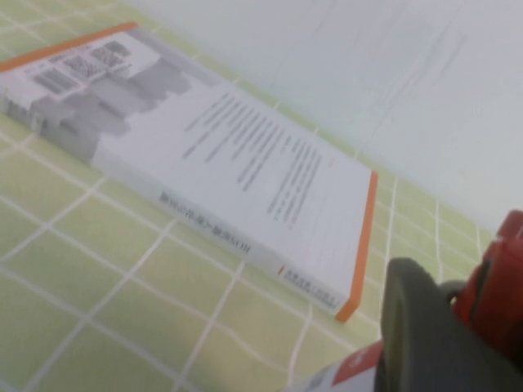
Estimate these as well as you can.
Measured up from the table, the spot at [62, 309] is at 0.000 metres.
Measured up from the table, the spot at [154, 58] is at 0.018 metres.
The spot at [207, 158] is 0.015 metres above the table.
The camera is 0.186 metres above the table.
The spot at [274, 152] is 0.017 metres above the table.
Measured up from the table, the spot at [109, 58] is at 0.018 metres.
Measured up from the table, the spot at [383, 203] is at 0.000 metres.
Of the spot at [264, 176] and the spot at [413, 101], the spot at [413, 101] is higher.
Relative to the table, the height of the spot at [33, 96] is 0.016 metres.
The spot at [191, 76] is 0.017 metres above the table.
